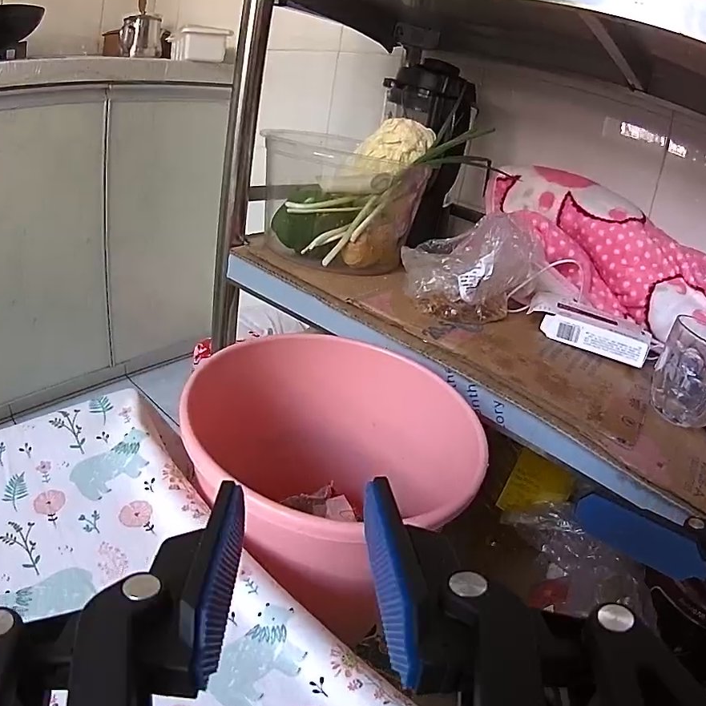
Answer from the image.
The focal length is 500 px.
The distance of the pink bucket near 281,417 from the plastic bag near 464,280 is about 22.4 centimetres.
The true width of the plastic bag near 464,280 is 9.9 centimetres.
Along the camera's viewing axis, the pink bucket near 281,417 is 45.8 centimetres out.
